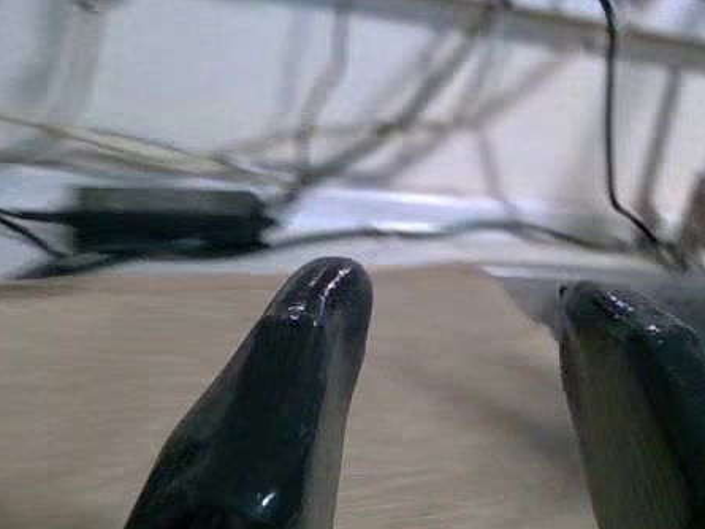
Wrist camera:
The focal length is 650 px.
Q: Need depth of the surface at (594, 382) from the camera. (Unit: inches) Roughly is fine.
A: About 3 in
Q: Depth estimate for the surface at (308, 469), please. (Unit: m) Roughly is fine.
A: About 0.06 m
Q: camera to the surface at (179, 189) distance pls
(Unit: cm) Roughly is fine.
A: About 47 cm
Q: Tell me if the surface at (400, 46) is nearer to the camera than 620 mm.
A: Yes
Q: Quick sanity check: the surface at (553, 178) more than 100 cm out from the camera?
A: No
